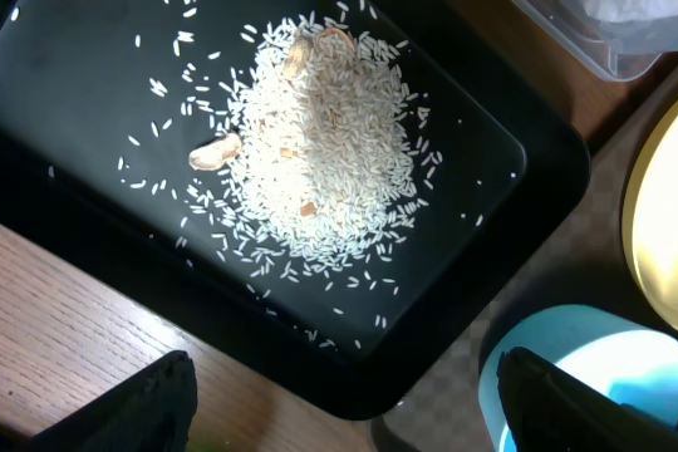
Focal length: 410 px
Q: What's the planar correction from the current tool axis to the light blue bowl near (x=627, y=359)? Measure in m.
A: 0.151 m to the right, 0.086 m down
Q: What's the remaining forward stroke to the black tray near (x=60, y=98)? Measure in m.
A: 0.129 m
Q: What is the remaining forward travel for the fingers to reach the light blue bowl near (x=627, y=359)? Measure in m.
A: 0.091 m
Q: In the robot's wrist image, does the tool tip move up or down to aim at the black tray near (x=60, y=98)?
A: up
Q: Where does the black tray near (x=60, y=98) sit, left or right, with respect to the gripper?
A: left
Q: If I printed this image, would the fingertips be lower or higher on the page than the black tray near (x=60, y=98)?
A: lower
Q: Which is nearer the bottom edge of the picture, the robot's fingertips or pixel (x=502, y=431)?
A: pixel (x=502, y=431)
